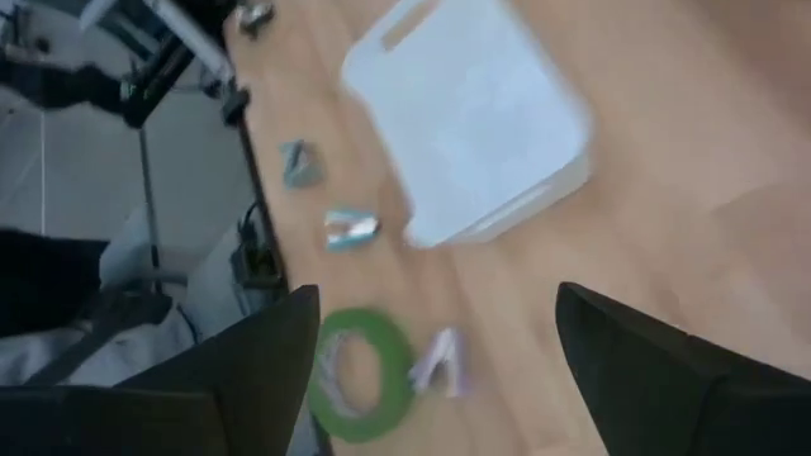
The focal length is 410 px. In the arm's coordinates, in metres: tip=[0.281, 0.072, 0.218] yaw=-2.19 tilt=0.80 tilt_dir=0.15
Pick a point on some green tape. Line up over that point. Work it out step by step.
Green tape: pixel (350, 424)
Spot straight below the gripper: (603, 306)
Gap right in the image ≈ -0.212 m
Gap up in the image ≈ -0.106 m
Image right, in the arm's axes = (cos(yaw), sin(yaw)) = (cos(-2.19), sin(-2.19)) = (-0.580, -0.814)
Image up, in the arm's axes = (-sin(yaw), cos(yaw)) = (0.814, -0.580)
Move = gap right · image right + gap up · image up = -0.212 · (-0.580, -0.814) + (-0.106) · (0.814, -0.580) = (0.037, 0.234) m
Target = tip + move = (0.281, 0.072) + (0.037, 0.234) = (0.318, 0.306) m
Distance to move = √(0.037² + 0.234²) = 0.237 m
Lined up to begin with (within 0.02 m)? 0.237 ≥ 0.02, so no
